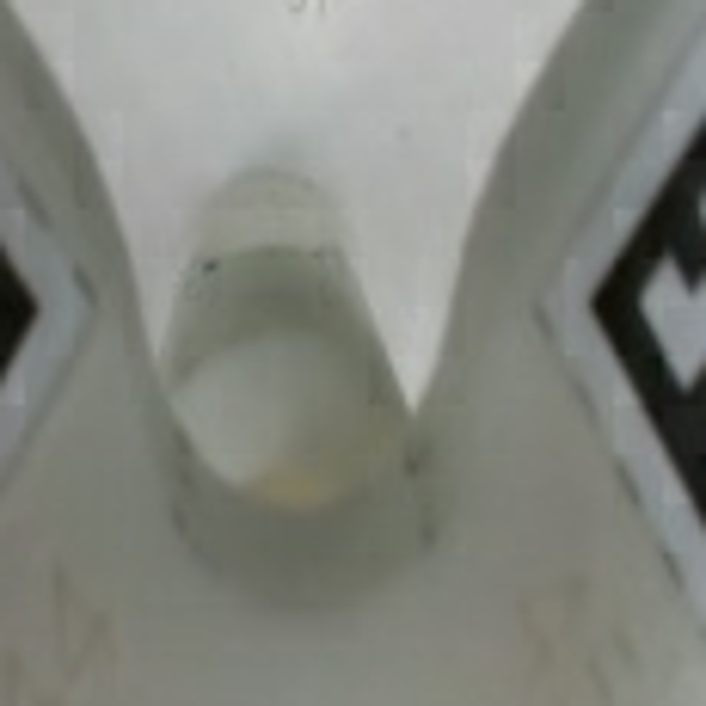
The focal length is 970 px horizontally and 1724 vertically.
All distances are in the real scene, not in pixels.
distance from the spot at <598, 168> to the spot at <33, 181> is roughly 1.4 inches
Between the spot at <33, 181> and the spot at <445, 89>, the one that comes first in depth is the spot at <33, 181>.
From the viewpoint of this photo, the spot at <635, 653> is 2.8 inches away.
From the viewpoint of this photo, the spot at <702, 659> is 2.8 inches away.
